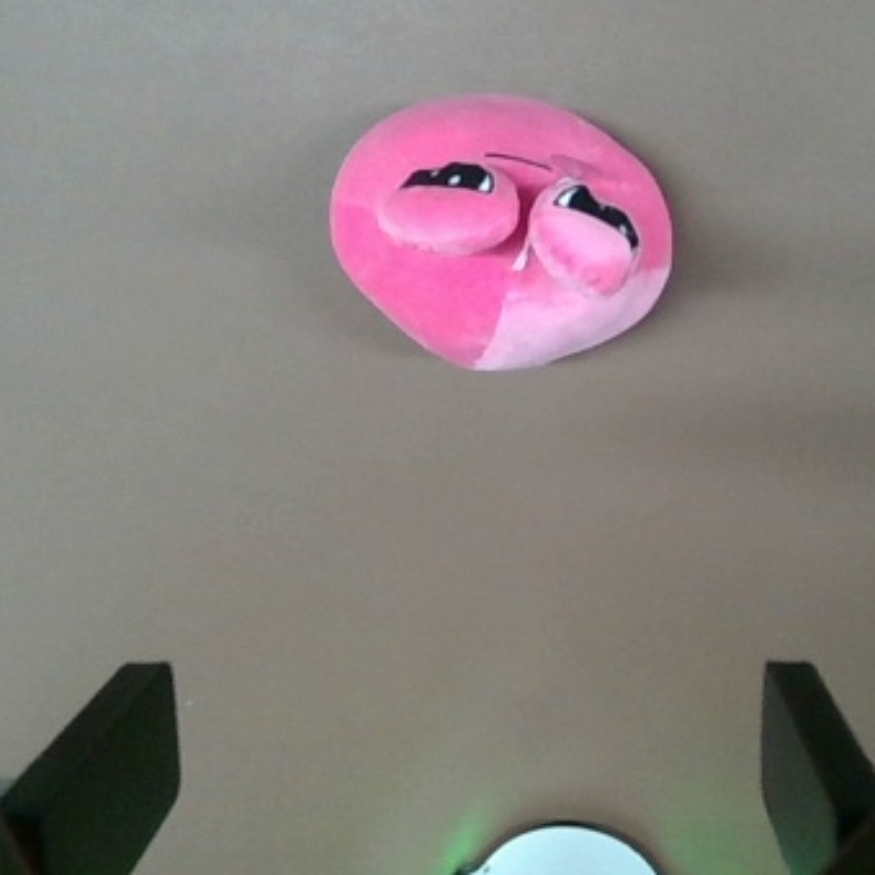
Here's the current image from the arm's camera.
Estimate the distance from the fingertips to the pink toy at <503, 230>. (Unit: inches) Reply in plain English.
Distance from the claw tips to the pink toy at <503, 230> is estimated at 11.6in.
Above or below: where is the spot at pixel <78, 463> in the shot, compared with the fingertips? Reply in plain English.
In the shot, the spot at pixel <78, 463> is above the fingertips.
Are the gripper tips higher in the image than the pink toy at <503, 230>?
No.
